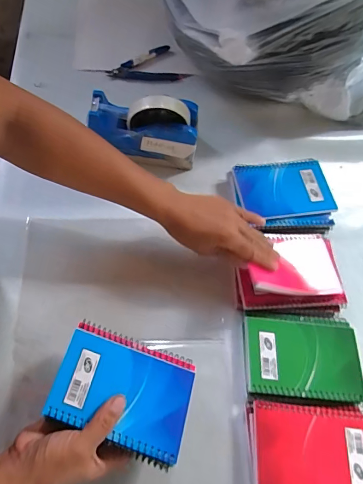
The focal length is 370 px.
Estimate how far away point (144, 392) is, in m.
0.352
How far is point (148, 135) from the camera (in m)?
0.485
